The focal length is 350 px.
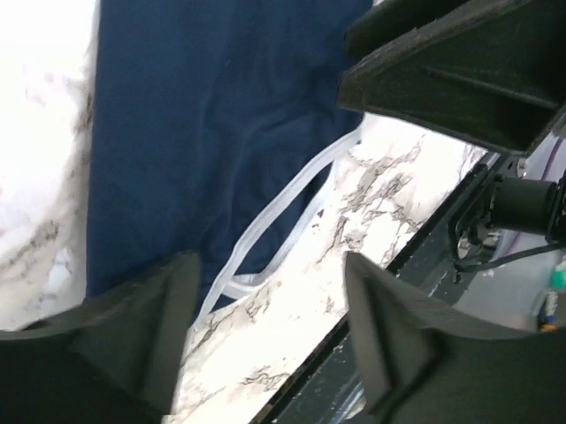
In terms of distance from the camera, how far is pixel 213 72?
159mm

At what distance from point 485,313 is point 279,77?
490 mm

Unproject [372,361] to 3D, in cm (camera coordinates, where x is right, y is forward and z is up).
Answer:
(2.6, 10.1, -4.3)

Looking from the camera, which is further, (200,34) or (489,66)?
(200,34)

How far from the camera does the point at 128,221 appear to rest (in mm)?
142

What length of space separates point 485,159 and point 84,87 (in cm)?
43.7

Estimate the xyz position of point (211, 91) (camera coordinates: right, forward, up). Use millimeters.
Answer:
(-34, 160, 58)

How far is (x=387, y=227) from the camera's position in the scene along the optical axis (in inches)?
11.58

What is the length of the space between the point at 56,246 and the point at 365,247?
211 millimetres

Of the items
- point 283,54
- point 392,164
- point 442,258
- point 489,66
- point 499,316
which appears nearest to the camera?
point 489,66

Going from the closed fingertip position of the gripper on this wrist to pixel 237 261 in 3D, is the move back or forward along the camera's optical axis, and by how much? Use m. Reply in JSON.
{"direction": "forward", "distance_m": 0.035}

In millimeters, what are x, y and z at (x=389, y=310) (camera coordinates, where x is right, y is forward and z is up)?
(26, 85, -23)

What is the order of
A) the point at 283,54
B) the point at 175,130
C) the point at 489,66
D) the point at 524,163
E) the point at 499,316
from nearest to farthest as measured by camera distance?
the point at 489,66 < the point at 175,130 < the point at 283,54 < the point at 524,163 < the point at 499,316

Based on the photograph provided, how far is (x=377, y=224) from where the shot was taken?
0.283 metres

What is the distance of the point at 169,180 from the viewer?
15.0 cm

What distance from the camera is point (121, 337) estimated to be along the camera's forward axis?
7.9cm

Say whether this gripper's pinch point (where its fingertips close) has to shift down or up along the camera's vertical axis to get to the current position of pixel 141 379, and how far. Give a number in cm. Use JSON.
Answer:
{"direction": "down", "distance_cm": 2.4}

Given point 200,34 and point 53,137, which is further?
point 200,34

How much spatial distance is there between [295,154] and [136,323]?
13.6cm

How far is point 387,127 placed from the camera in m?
0.269

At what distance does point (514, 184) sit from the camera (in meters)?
0.398

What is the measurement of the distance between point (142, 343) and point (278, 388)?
0.174 metres

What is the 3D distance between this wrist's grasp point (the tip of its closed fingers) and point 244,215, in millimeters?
44

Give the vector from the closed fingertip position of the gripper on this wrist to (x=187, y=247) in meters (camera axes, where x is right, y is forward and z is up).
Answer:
(-0.040, 0.014, 0.004)

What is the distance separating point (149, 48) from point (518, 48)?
13.8 cm

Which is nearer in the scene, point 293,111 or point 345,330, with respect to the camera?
point 293,111

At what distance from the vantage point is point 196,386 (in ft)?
0.633
